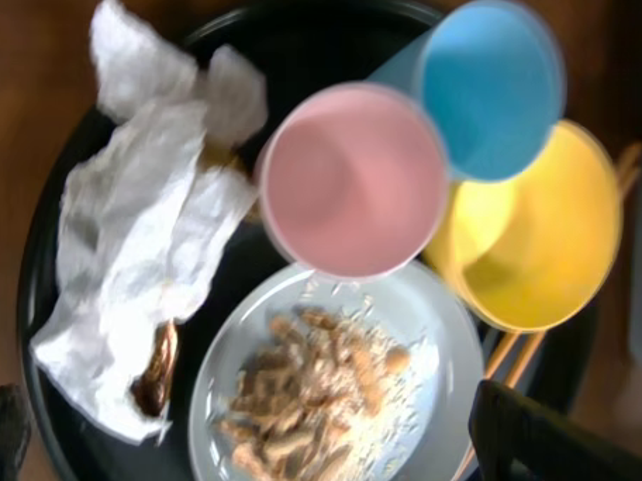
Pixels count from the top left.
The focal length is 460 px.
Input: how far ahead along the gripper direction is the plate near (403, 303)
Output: Approximately 0.17 m
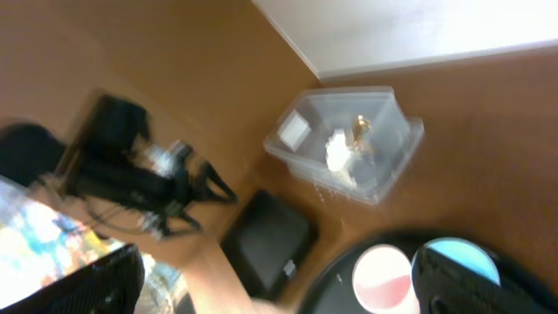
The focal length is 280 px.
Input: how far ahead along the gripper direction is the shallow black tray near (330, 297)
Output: Approximately 0.25 m
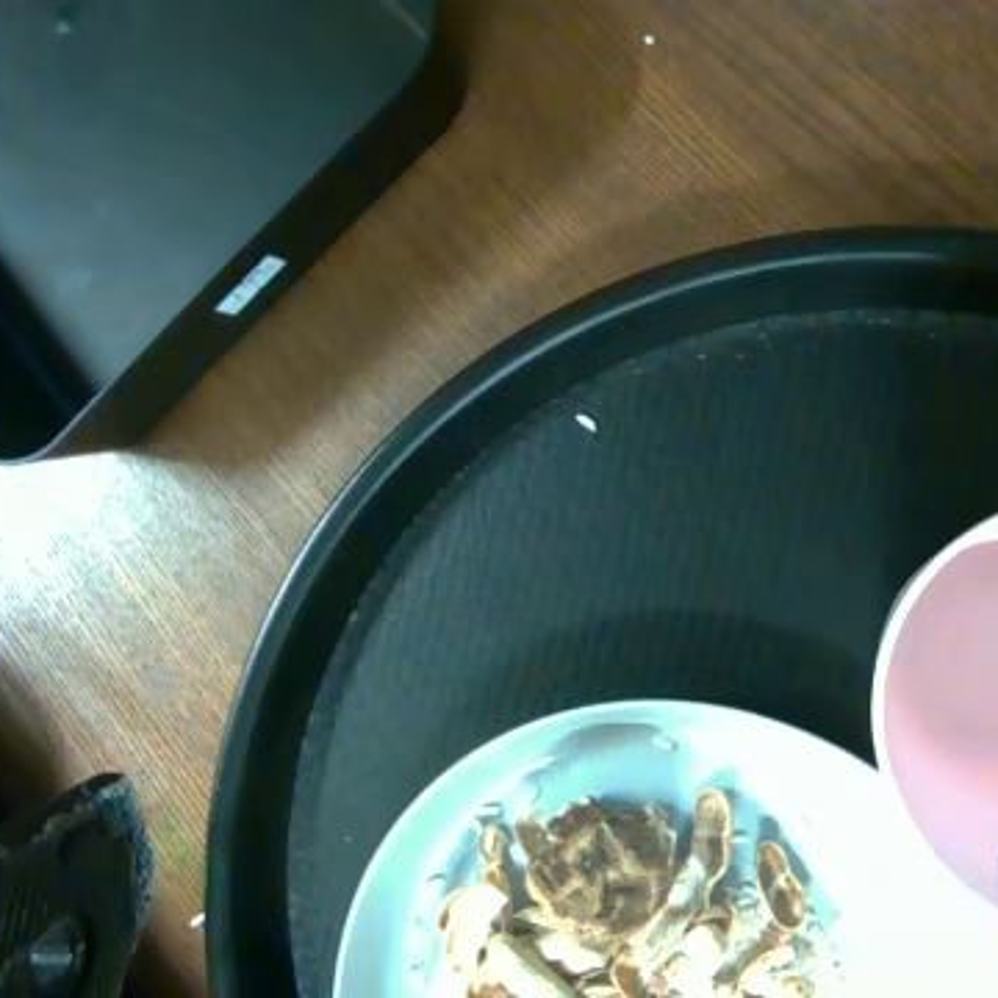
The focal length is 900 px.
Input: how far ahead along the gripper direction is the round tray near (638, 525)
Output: Approximately 0.16 m
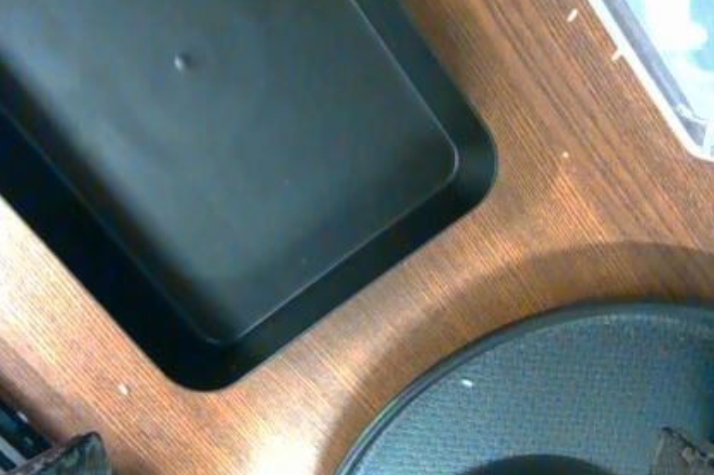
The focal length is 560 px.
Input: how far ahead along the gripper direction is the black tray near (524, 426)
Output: Approximately 0.18 m
